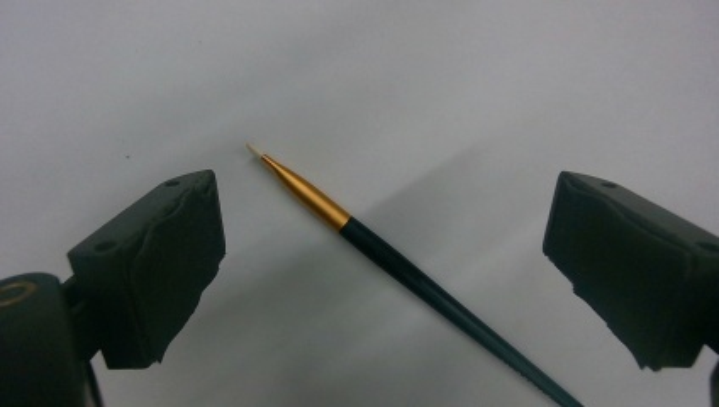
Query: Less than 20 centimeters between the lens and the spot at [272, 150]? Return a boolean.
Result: True
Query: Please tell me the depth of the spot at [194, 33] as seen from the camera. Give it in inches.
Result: 5.1 inches.
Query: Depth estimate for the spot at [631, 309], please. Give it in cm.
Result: 6.9 centimeters.
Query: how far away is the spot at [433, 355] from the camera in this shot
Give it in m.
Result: 0.127 meters.
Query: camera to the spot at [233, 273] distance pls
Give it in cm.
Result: 12.3 centimeters.
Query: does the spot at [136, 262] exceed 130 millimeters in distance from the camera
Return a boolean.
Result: False
